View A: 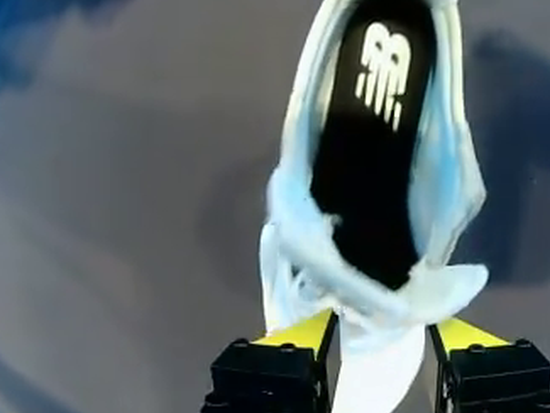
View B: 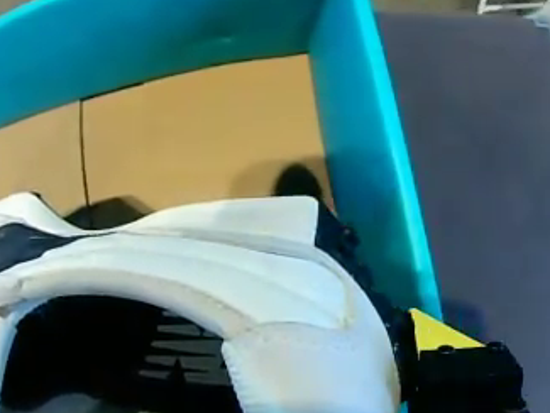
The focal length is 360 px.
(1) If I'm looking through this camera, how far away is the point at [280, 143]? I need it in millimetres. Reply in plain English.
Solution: The scene depth at the point at [280, 143] is 286 mm.
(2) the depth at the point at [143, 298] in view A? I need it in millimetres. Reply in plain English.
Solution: The point at [143, 298] in view A has a depth from the camera of 273 mm.
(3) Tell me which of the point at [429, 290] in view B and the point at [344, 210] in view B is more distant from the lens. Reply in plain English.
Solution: Checking the point at [429, 290] in view B against the point at [344, 210] in view B, the farther from the camera turns out to be the point at [344, 210] in view B.
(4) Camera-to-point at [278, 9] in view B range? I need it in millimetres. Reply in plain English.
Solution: The distance from the camera to the point at [278, 9] in view B is 212 mm.
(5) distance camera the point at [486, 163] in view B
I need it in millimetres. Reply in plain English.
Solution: The point at [486, 163] in view B sits 295 mm from the camera.
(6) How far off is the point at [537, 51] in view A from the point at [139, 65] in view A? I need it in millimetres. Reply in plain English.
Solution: The point at [139, 65] in view A and the point at [537, 51] in view A are 311 mm apart.
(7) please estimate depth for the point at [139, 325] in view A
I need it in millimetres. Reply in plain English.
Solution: The point at [139, 325] in view A is at a depth of 278 mm.
